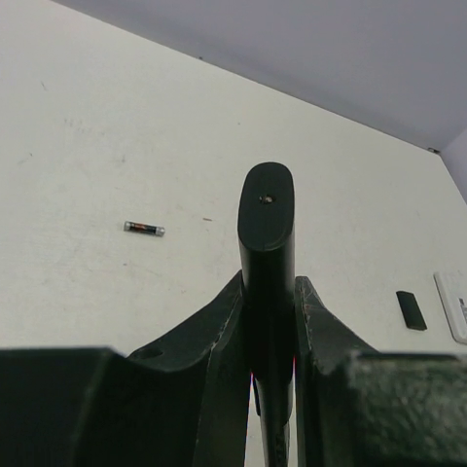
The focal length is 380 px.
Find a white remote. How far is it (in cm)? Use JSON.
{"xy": [454, 306], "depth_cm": 65.1}
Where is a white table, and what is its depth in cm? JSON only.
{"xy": [65, 117], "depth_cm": 45.6}
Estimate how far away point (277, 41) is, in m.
0.726
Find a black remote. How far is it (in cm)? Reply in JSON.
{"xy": [267, 209], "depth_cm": 9.4}
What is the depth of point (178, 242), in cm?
44.5
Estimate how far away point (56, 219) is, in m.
0.382
